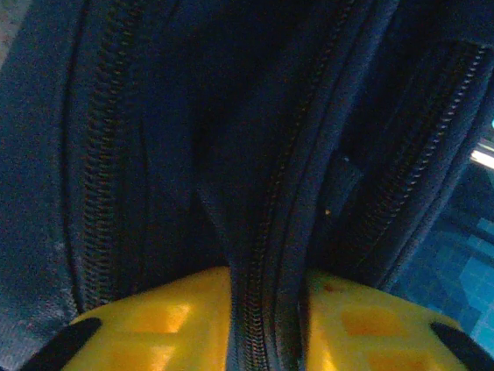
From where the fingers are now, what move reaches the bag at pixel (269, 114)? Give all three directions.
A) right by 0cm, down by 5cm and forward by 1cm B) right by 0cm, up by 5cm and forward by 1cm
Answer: B
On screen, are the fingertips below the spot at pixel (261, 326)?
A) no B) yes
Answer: A
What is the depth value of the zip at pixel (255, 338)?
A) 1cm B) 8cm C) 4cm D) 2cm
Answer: B
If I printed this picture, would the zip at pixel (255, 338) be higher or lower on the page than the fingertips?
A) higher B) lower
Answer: B
